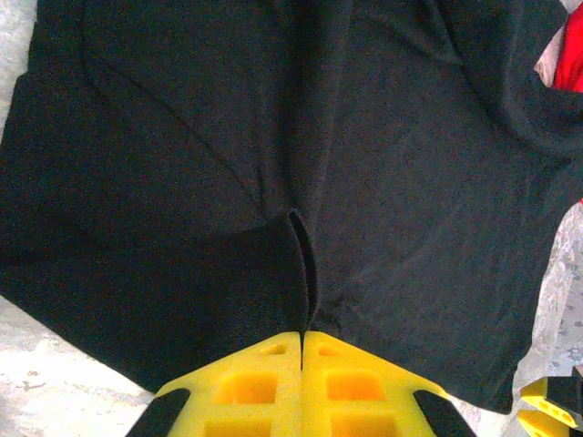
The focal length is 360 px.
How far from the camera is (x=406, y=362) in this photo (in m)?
0.315

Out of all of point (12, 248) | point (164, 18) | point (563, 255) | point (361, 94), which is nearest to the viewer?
point (12, 248)

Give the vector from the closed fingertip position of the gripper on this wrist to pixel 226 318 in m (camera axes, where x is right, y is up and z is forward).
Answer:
(-0.032, -0.009, 0.067)

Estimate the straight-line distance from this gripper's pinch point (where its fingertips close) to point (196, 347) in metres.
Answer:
0.084

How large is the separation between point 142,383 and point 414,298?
0.749 ft

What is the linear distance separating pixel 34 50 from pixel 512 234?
475mm

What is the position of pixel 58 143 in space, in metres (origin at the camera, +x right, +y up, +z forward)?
(-0.089, 0.029, 0.133)

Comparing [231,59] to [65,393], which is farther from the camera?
[231,59]

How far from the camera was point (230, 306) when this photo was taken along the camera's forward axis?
6.31 inches

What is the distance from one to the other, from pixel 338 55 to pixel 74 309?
17.0 centimetres

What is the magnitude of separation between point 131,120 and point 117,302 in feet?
0.250

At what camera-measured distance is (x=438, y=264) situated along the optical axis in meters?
0.327

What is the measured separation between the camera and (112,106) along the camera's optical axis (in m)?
0.144

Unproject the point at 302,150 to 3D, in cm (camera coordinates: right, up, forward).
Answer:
(0.4, 3.7, 19.6)

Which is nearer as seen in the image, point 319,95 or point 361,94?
point 319,95

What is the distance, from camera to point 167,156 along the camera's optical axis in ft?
0.526

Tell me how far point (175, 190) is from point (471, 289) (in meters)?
0.336

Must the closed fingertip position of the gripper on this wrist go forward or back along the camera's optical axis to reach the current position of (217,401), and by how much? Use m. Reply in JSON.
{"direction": "back", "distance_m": 0.031}

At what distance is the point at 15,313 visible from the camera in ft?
0.437

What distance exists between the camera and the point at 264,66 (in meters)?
0.185

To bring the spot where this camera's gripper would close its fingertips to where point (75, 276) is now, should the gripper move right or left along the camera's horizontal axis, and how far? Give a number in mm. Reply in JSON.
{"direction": "left", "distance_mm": 87}

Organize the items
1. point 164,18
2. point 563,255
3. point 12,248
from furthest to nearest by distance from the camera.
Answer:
point 563,255 > point 164,18 > point 12,248

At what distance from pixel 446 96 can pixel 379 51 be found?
9.4cm

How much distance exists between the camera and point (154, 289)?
154 mm

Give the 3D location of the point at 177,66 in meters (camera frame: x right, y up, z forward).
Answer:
(-0.053, 0.068, 0.158)

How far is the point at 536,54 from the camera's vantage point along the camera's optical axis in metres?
0.334
